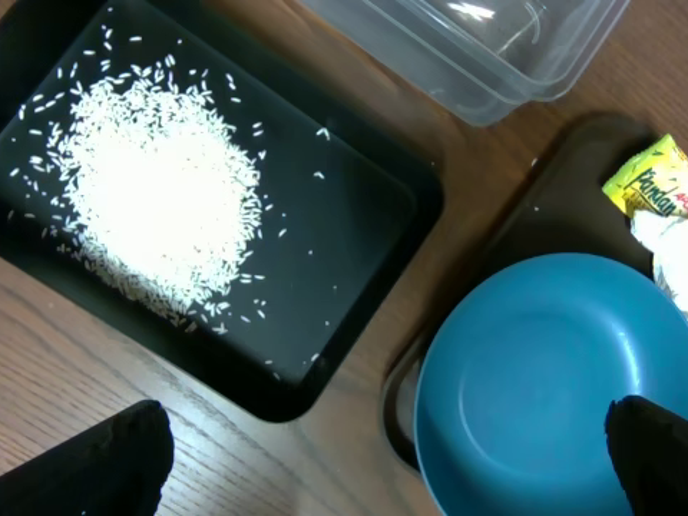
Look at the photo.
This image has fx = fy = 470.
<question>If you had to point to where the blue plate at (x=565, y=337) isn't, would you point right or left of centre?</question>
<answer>left</answer>
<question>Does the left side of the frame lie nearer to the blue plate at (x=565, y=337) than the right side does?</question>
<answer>no</answer>
